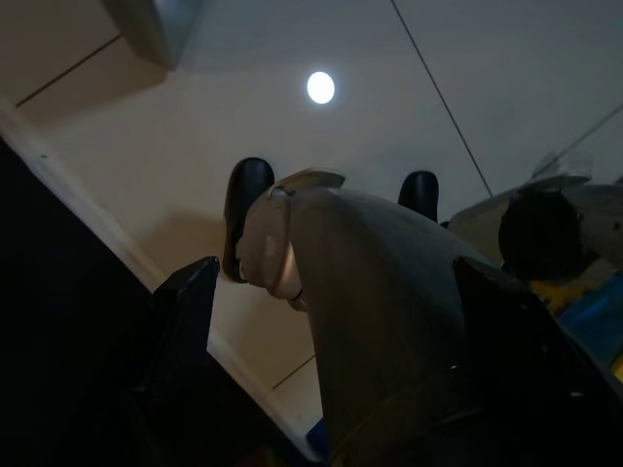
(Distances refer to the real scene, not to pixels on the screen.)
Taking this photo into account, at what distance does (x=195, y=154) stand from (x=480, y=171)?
489mm

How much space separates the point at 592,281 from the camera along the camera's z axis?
0.962ft

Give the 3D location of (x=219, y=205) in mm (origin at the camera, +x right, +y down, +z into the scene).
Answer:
(-147, -39, 609)

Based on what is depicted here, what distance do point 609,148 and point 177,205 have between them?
2.630 feet

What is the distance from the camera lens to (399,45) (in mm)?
619

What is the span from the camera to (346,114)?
0.63 m

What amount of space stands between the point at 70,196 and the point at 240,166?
244 mm

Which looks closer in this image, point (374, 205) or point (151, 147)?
point (374, 205)

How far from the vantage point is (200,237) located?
612mm

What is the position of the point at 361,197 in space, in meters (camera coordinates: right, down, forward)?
(0.029, -0.021, 0.246)

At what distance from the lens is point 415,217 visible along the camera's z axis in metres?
0.20

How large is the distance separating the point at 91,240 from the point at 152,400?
595 mm

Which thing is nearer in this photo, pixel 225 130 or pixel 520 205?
pixel 520 205

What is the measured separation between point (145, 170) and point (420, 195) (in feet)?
1.42

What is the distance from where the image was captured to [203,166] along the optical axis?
591mm

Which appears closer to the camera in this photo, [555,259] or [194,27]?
[555,259]

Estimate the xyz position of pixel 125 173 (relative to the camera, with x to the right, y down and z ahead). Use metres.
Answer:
(-0.275, -0.083, 0.568)

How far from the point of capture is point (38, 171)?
1.779ft

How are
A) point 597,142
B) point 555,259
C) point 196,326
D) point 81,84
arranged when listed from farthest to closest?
point 597,142
point 81,84
point 555,259
point 196,326

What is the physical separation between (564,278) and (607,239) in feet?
0.15

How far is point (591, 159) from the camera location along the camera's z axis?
75.0 centimetres

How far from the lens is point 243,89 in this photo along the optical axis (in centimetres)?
58.2

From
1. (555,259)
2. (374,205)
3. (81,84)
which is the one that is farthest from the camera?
(81,84)
